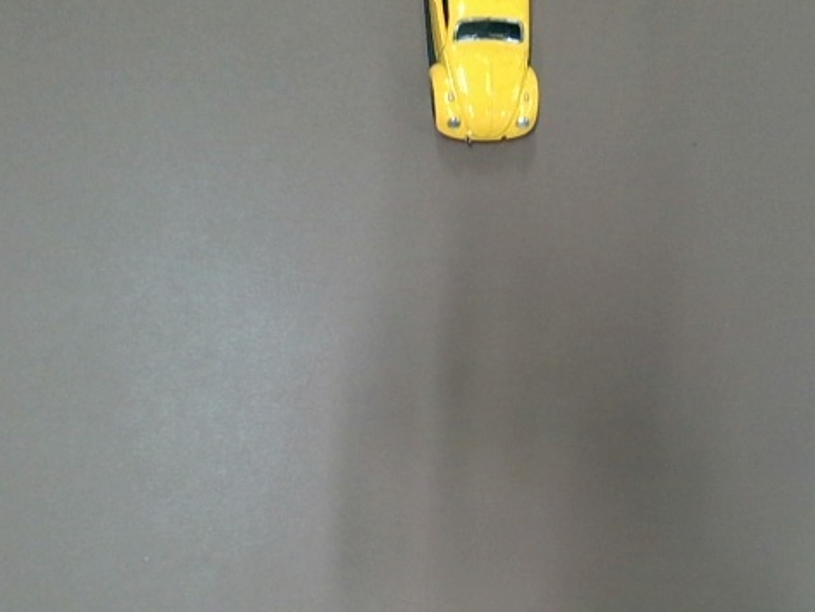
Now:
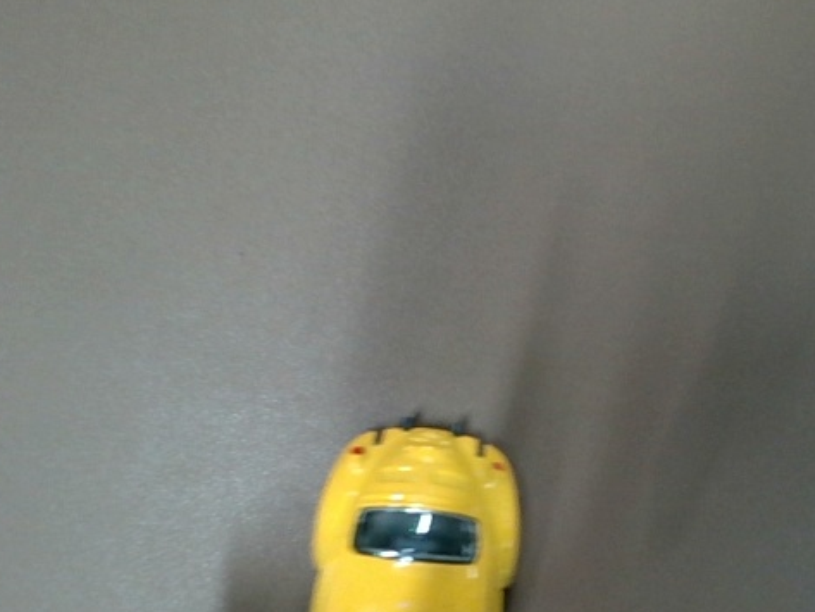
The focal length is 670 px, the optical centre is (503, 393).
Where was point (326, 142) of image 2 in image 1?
out of view
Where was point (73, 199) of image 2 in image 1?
out of view
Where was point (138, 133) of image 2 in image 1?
out of view
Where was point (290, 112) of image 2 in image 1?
out of view
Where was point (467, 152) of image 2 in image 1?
out of view
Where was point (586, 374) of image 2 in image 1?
out of view
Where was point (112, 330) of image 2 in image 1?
out of view
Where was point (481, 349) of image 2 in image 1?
out of view
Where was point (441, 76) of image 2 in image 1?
out of view
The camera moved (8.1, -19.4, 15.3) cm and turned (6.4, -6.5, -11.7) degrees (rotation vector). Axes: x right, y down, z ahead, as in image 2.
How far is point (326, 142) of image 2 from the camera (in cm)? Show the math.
In image 1: out of view, so can't triangulate
Depth ≈ 16.8 cm
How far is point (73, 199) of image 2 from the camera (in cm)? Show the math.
In image 1: out of view, so can't triangulate
Depth ≈ 16.4 cm
